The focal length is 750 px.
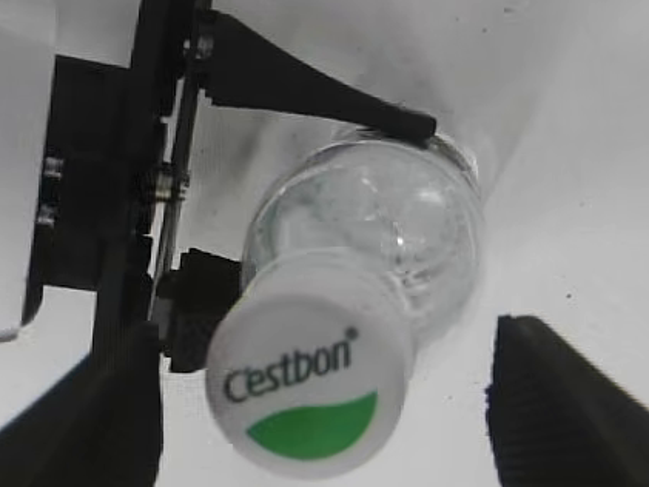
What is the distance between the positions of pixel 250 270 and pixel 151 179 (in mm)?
47

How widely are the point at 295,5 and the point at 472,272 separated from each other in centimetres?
13.6

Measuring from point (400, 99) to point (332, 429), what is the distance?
0.607 feet

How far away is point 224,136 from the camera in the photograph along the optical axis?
0.977 feet

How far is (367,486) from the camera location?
321 millimetres

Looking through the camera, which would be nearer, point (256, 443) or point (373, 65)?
point (256, 443)

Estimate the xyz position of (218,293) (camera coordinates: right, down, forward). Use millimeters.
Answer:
(-33, 16, 236)

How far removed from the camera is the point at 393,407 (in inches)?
4.61

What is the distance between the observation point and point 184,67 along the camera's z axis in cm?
21.4

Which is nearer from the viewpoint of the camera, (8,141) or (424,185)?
(8,141)

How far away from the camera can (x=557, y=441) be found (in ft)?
0.30

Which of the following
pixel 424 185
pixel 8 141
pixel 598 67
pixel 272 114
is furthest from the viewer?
pixel 272 114

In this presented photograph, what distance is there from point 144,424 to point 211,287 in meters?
0.13

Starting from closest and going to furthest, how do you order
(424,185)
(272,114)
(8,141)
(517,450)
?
(517,450)
(8,141)
(424,185)
(272,114)

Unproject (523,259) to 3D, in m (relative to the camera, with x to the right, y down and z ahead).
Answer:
(0.075, 0.006, 0.286)

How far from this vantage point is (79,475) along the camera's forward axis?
88 millimetres

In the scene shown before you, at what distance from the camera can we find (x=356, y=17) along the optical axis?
0.28 m

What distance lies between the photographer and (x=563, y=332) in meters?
0.29

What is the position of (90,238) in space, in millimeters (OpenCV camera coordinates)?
(-62, -1, 202)

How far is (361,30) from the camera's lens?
27.9cm

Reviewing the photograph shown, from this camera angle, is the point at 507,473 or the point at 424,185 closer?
the point at 507,473

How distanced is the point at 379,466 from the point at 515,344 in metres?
0.23

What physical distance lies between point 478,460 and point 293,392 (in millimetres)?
212
